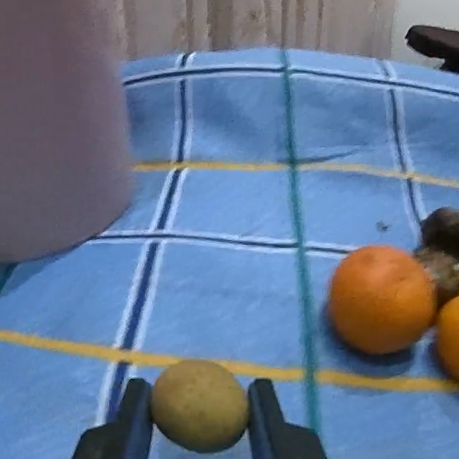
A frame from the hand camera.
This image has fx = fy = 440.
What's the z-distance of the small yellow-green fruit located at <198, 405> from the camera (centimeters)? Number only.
10.5
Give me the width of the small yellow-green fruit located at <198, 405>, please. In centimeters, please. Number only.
2.5
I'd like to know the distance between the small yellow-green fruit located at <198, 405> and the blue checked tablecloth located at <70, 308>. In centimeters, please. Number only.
11.2
